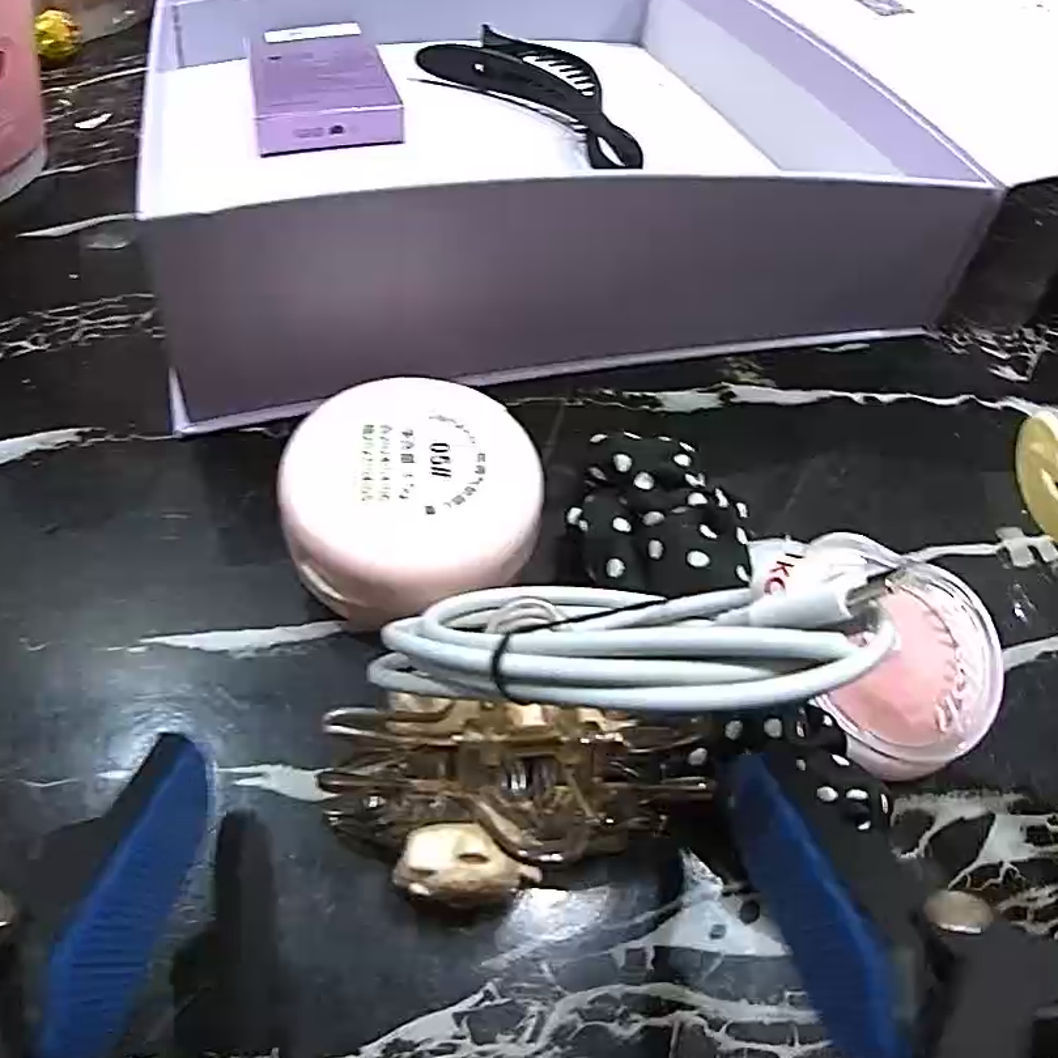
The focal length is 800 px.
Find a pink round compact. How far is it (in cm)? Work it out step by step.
Pixel: (412, 504)
Opposite edges: (285, 535), (536, 449)
Size in the image = √((536 − 285)² + (535 − 449)²) = 265 px
Real size ≈ 4.9 cm
Distance from the camera = focal length × real size / size in the image = 800 × 4.9 / 265 = 14.8 cm
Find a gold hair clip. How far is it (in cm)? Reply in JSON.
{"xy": [481, 804], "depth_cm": 10.7}
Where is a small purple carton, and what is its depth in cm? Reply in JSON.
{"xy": [324, 92], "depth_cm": 24.0}
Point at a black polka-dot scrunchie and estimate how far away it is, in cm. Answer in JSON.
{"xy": [645, 517], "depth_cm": 13.9}
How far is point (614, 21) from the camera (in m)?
0.319
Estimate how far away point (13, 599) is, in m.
0.146
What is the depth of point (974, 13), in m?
0.220
